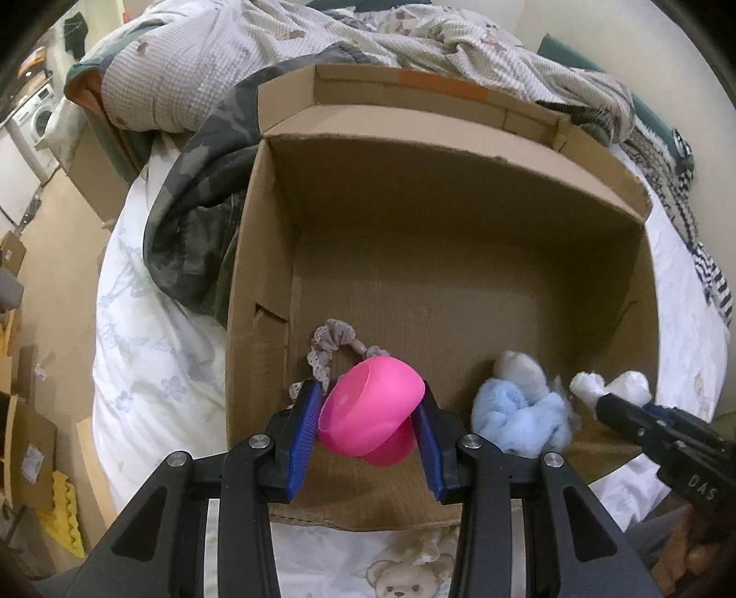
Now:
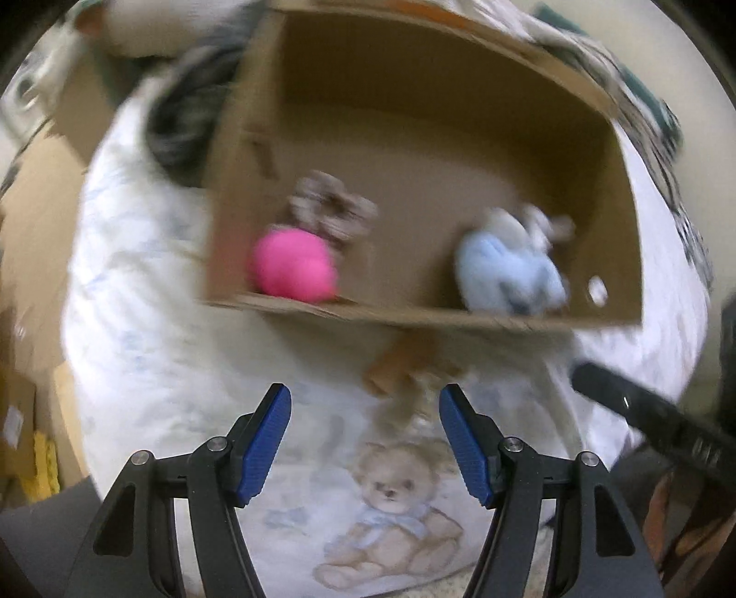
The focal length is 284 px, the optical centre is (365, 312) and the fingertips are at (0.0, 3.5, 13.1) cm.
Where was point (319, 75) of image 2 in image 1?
[325, 204]
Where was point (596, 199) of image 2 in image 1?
[618, 312]
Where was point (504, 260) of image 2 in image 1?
[520, 416]
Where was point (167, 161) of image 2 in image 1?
[173, 295]
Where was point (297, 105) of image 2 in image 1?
[308, 236]
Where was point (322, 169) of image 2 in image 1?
[337, 313]
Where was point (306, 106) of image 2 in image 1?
[318, 234]
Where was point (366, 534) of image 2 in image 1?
out of view
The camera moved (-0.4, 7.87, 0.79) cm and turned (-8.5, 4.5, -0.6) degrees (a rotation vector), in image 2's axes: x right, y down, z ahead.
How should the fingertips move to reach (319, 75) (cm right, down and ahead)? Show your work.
Match in image 1: (325, 204)
Lens distortion: too large to triangulate
Depth by eye ≈ 15.7 cm
Right of the camera ≈ -3.5 cm
Down from the camera ≈ -18.0 cm
From the fingertips = (right, down, depth) - fingertips = (-3.5, -18.0, 15.7) - (0.0, 3.5, 13.1) = (-3.5, -21.5, 2.6) cm
Is that point where the fingertips would close? no
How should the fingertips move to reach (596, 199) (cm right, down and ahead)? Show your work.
Match in image 1: (618, 312)
Lens distortion: too large to triangulate
Depth by eye ≈ 17.8 cm
Right of the camera ≈ 21.0 cm
Down from the camera ≈ -10.3 cm
From the fingertips = (right, down, depth) - fingertips = (21.0, -10.3, 17.8) - (0.0, 3.5, 13.1) = (21.0, -13.8, 4.7) cm
Is that point where the fingertips would close? no
